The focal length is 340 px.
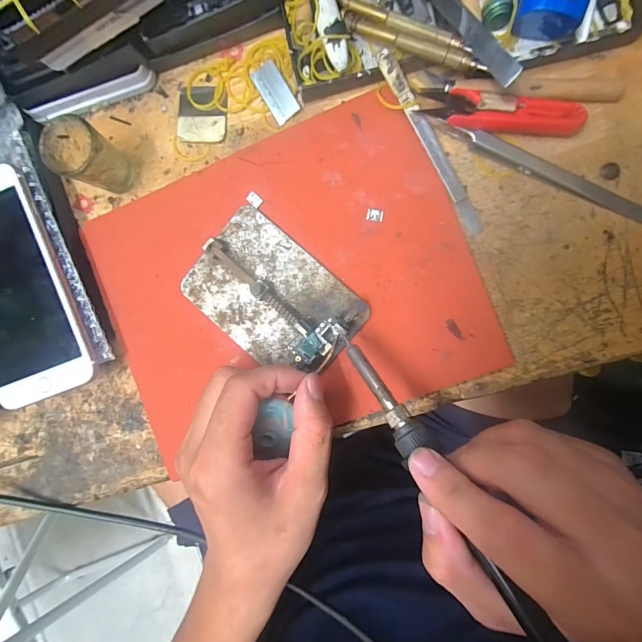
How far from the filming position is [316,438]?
0.624ft

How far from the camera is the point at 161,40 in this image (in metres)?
0.224

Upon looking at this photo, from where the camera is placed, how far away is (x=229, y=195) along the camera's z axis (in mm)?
242

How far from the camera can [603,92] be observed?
0.692 feet

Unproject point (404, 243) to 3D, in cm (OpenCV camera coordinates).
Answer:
(5.7, -5.2, 23.1)

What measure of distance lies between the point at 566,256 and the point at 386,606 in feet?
0.946

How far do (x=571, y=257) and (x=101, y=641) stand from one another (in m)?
1.609

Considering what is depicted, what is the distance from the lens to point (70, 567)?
1056 millimetres

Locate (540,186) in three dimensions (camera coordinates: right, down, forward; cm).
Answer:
(14.3, -8.8, 22.3)

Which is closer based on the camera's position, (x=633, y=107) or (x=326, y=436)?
(x=326, y=436)

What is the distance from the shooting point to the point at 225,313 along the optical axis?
0.798 feet

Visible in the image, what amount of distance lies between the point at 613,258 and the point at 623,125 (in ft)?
0.273

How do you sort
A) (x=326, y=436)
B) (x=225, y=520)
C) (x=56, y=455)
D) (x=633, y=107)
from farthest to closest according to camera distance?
1. (x=56, y=455)
2. (x=633, y=107)
3. (x=326, y=436)
4. (x=225, y=520)

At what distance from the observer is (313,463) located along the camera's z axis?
18.9 centimetres

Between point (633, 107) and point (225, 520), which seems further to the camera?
point (633, 107)

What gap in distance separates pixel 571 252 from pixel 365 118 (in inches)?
6.35

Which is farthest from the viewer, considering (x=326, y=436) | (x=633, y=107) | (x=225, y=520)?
(x=633, y=107)

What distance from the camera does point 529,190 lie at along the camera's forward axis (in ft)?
0.736

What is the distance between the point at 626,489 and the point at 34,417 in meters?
0.377

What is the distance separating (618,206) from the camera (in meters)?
0.218

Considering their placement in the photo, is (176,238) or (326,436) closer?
(326,436)

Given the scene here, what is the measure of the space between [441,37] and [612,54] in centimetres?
11.0

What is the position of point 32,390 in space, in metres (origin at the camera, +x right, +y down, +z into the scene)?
(-0.198, 0.047, 0.236)
